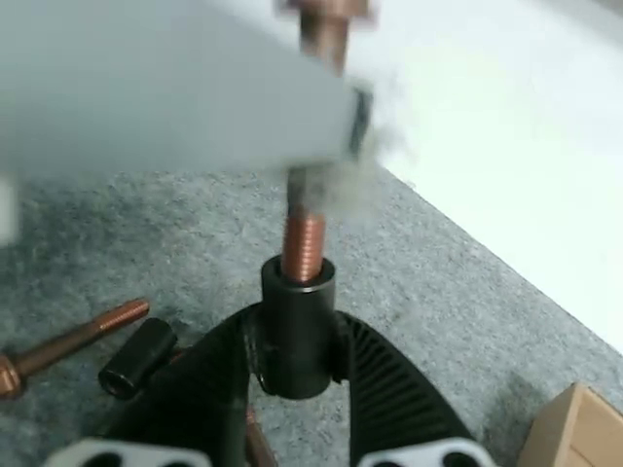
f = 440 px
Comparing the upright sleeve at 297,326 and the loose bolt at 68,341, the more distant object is the loose bolt.
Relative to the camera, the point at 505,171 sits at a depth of 16.3 inches.
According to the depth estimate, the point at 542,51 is 14.5 inches from the camera.
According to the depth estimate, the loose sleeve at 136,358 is 7.3 inches from the camera.
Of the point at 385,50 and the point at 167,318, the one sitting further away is the point at 385,50.
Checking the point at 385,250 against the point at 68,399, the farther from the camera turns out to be the point at 385,250.
